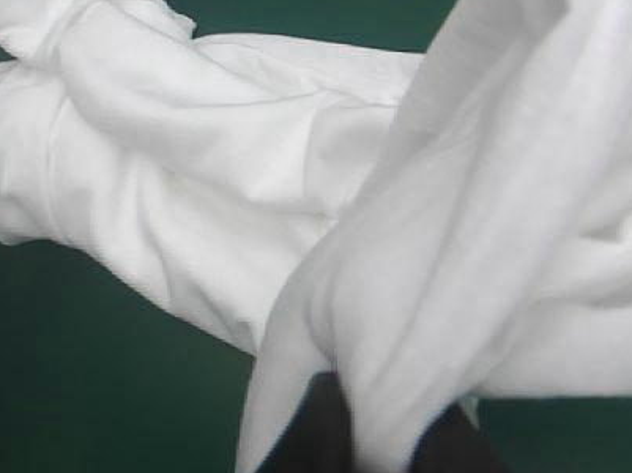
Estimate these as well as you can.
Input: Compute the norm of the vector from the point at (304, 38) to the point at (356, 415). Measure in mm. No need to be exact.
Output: 260
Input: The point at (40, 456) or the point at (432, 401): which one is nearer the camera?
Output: point at (432, 401)
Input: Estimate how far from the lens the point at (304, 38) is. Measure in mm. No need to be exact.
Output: 339
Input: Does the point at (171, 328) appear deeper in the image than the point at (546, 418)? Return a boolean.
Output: true
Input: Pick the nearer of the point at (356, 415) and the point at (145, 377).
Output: point at (356, 415)
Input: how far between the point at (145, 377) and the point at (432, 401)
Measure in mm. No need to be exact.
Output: 258
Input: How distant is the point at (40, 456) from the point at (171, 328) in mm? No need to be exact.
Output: 88
